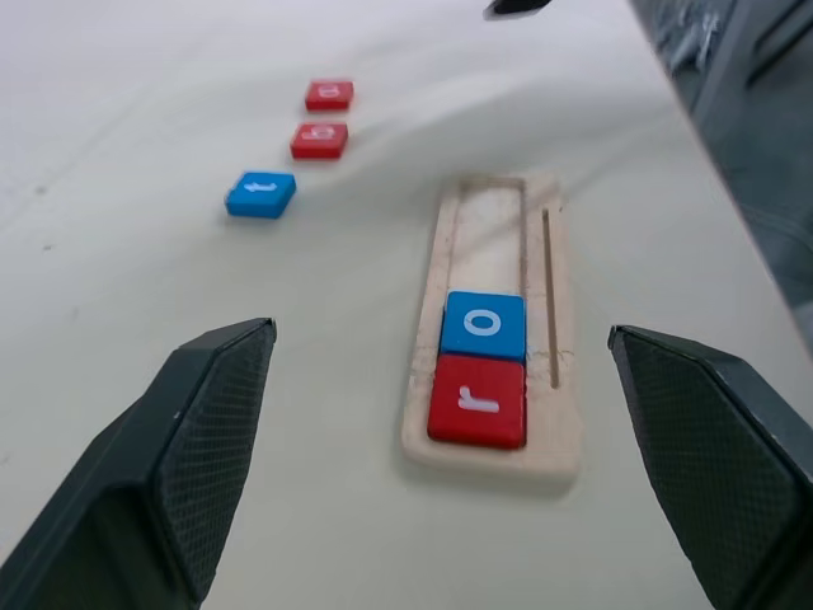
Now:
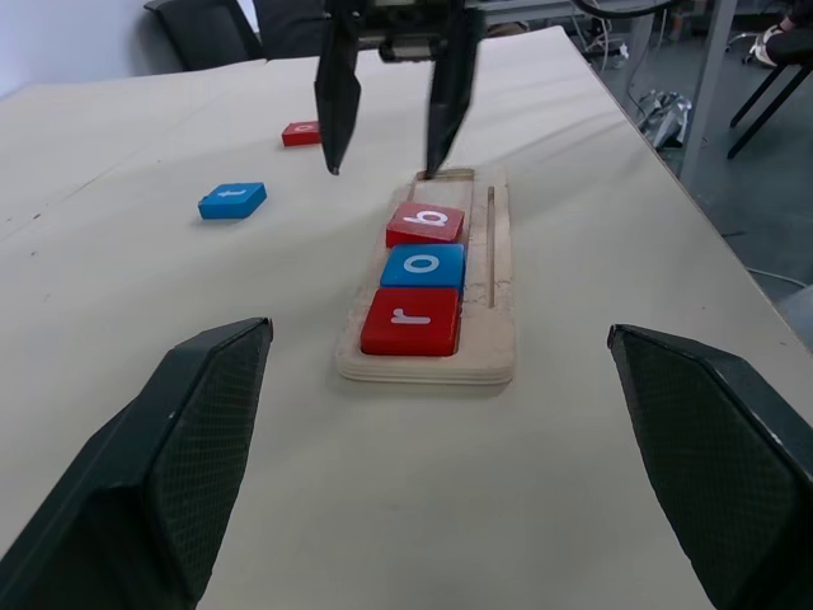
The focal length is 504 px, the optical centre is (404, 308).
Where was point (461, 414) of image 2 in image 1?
[529, 515]
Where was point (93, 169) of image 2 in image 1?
[93, 123]
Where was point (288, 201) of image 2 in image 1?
[322, 198]
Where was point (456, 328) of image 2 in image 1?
[524, 416]
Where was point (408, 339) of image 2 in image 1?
[478, 431]
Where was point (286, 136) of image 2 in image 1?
[310, 104]
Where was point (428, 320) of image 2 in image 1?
[497, 407]
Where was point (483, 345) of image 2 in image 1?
[550, 437]
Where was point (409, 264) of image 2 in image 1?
[470, 323]
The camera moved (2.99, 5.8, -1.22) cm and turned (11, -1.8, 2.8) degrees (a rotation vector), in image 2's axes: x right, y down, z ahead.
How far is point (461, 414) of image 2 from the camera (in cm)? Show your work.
Match in image 1: (529, 515)
Lens distortion: small
Corrected for the turn = (529, 515) rotated by (-11, 1.8, -2.8) degrees = (574, 634)
Parallax in y = 634 − 414 = 220 px
Pixels from centre = 634 − 308 = 326 px
Depth = (focal length × move down − pixels from centre × move ahead) ÷ parallax = (504 × 5.8 − 326 × (-1.22)) ÷ 220 = (2923.2 − (-397.72)) ÷ 220 = 3320.92 ÷ 220 = 15.1 cm
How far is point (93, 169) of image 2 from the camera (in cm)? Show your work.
Match in image 1: (93, 123)
Lens distortion: small
Corrected for the turn = (93, 123) rotated by (-11, 1.8, -2.8) degrees = (122, 243)
Parallax in y = 243 − 169 = 74 px
Pixels from centre = 243 − 308 = -65 px
Depth = (focal length × move down − pixels from centre × move ahead) ÷ parallax = (504 × 5.8 − (-65) × (-1.22)) ÷ 74 = (2923.2 − 79.3) ÷ 74 = 2843.9 ÷ 74 = 38.4 cm
